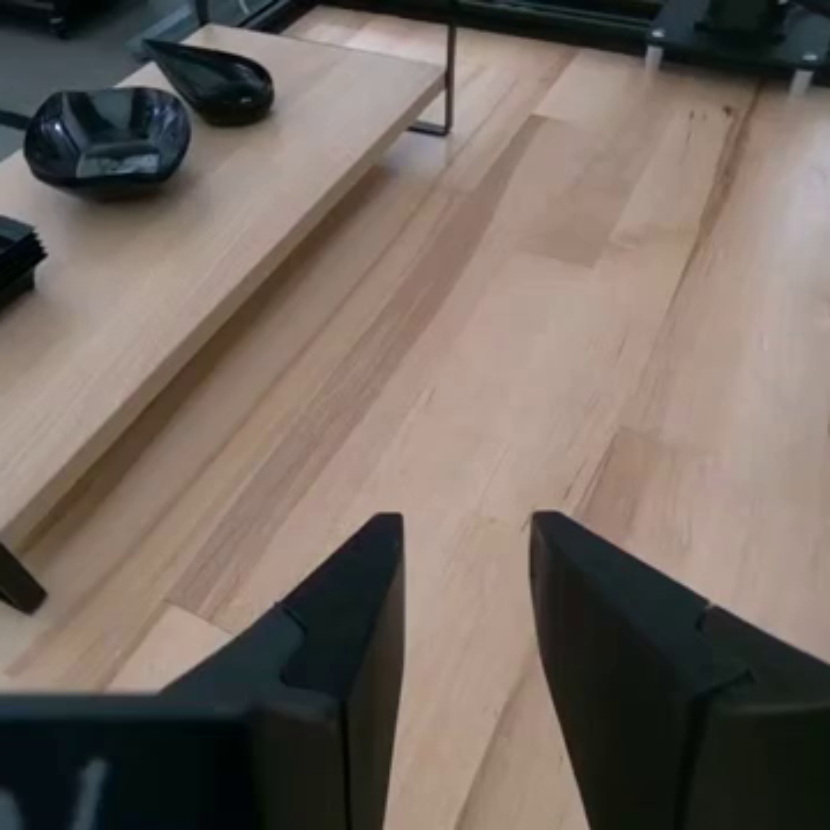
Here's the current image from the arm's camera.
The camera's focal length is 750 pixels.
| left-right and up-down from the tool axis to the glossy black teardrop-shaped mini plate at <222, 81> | 12.0 centimetres to the left, 9.4 centimetres up |
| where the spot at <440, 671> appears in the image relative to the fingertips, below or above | below |
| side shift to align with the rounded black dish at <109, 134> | 17.0 centimetres to the left |
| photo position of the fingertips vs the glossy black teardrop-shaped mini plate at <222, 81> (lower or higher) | lower |
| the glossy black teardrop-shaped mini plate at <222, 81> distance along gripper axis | 38.6 centimetres |
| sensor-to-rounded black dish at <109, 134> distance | 39.8 centimetres |
